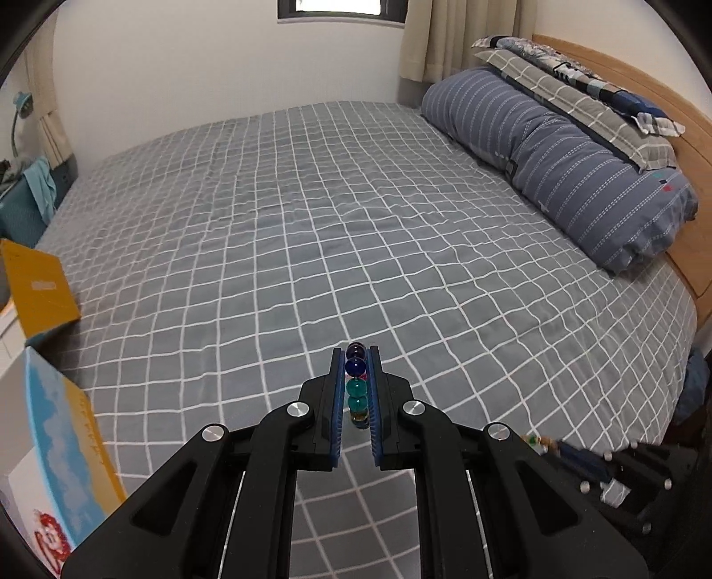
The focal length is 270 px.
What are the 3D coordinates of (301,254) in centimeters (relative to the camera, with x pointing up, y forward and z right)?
(5.6, 39.6, -7.6)

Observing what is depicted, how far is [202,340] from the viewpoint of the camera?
11.18 inches

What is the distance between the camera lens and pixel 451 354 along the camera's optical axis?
0.935 ft

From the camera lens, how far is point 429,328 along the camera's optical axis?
12.07 inches

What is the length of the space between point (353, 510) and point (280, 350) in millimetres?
179

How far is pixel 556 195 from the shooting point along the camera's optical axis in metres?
0.444

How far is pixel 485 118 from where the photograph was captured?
1.902 feet

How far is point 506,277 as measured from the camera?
0.369 meters

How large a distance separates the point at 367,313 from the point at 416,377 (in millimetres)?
96

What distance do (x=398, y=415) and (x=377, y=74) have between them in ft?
3.909

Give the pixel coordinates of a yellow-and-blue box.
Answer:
[58,446]

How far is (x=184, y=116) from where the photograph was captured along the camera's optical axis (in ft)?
2.385

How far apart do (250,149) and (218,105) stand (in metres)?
0.354

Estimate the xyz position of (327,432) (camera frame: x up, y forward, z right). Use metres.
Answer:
(-0.040, 0.072, -0.008)

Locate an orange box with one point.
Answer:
[38,290]

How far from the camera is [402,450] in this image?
0.065 meters

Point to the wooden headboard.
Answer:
[623, 71]

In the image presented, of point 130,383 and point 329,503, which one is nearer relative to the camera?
point 329,503

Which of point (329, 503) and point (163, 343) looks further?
point (163, 343)

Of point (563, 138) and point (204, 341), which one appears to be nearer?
point (204, 341)
